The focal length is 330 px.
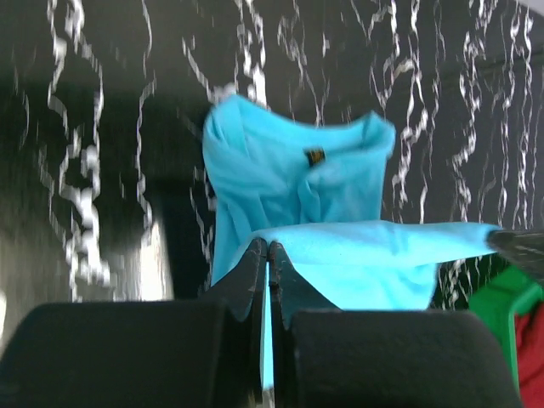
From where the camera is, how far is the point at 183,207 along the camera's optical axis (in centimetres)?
25.2

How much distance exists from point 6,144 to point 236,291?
19.3 cm

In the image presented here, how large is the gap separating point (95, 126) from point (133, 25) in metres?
0.074

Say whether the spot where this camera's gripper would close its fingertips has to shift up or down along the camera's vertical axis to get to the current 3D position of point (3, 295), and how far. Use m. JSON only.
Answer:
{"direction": "down", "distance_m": 0.035}

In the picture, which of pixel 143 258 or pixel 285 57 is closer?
pixel 143 258

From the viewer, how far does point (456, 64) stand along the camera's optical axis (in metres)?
0.408

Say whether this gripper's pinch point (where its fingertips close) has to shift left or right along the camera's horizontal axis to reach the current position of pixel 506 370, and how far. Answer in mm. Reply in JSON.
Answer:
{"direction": "right", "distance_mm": 23}

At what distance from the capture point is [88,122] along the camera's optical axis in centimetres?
21.5

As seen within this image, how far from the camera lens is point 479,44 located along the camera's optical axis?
428 millimetres

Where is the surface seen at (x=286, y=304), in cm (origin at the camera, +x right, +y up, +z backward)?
(0.3, -2.3, -7.8)

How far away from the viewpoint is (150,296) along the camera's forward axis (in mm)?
245

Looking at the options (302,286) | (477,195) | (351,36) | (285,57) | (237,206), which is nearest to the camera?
(302,286)

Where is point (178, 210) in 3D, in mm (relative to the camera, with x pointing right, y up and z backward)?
(-72, -2, -250)

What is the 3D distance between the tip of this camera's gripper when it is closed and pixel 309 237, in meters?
0.027

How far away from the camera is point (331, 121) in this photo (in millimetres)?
315

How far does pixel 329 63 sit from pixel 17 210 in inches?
10.71

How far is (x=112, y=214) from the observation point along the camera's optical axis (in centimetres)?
22.7

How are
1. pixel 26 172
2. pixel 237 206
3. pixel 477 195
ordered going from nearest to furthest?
1. pixel 26 172
2. pixel 237 206
3. pixel 477 195

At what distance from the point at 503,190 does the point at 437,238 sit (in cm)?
37.5

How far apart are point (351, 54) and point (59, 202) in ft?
0.921

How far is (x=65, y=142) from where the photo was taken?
209 millimetres

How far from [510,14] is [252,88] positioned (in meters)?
0.430

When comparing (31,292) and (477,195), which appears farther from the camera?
(477,195)

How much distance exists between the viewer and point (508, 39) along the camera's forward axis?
0.463 metres

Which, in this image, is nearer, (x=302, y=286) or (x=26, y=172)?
(x=302, y=286)

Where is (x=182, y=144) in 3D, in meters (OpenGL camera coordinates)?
(-0.068, 0.047, -0.247)

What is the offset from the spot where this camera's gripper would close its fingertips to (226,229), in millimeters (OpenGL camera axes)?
(-35, 1, -113)
